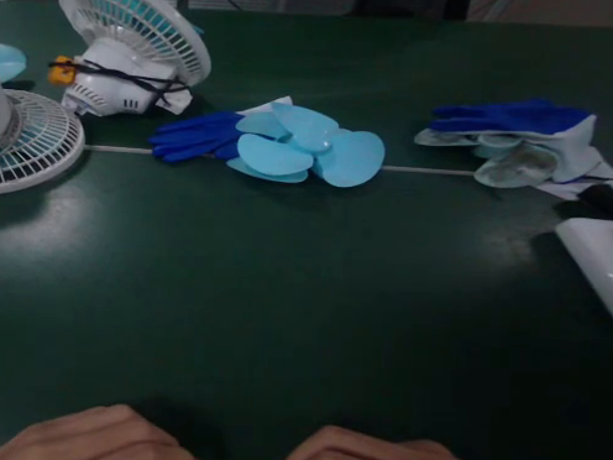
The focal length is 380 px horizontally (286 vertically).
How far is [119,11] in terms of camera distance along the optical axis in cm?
38.0

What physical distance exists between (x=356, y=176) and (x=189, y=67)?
0.269m

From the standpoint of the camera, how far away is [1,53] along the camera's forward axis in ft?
1.618

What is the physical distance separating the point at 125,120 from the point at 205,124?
0.372 ft

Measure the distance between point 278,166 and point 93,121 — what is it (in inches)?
10.77

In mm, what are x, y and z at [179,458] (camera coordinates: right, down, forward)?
(-63, 160, 187)

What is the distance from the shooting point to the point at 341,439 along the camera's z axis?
22.9 centimetres

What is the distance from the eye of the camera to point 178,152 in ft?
1.455

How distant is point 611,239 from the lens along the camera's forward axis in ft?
1.603

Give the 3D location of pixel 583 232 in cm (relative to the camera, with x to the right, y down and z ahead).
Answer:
(25.0, 0.6, 49.2)

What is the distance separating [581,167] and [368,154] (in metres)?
0.256

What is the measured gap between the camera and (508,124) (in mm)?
582

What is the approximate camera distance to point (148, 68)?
0.444m

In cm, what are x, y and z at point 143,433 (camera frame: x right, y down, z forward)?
(-8.3, 14.5, 18.5)

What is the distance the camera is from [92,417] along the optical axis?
0.186 meters

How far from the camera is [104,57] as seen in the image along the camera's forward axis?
1.418 feet
